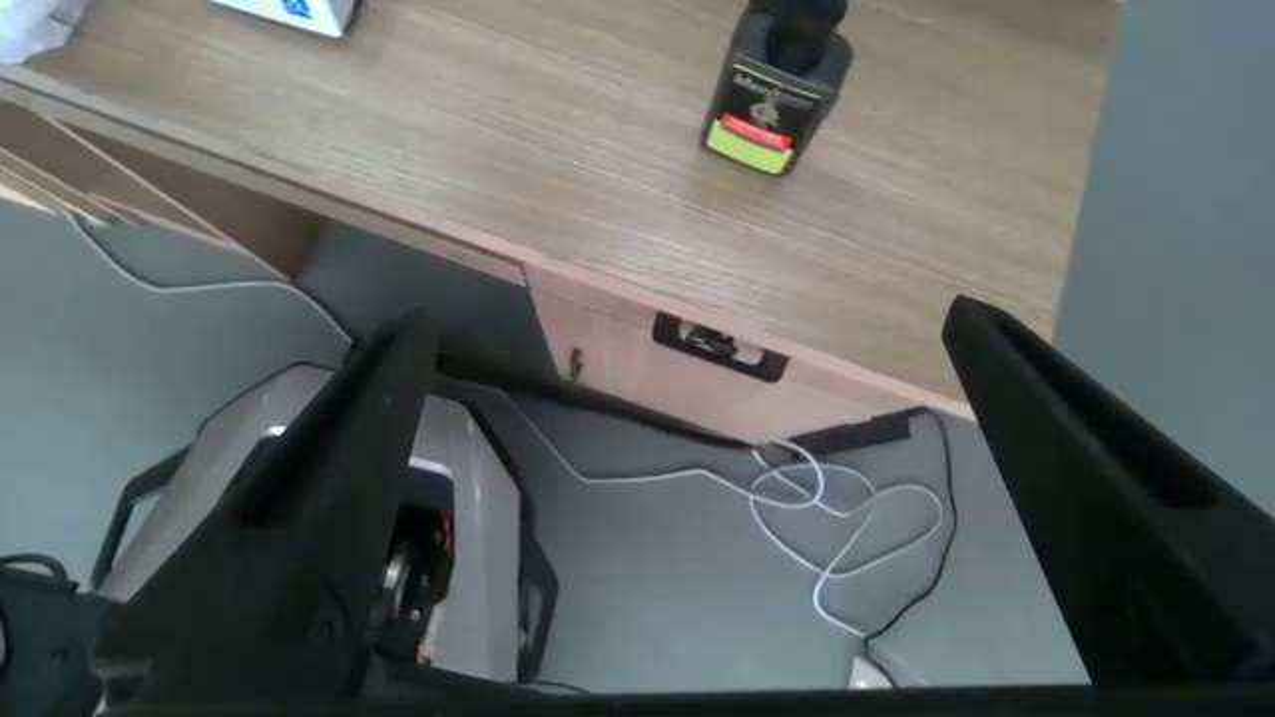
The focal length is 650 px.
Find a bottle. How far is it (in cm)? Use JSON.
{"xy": [789, 56], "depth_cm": 33.0}
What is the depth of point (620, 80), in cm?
43.9
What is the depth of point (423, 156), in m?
0.42
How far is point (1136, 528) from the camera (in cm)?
7.4
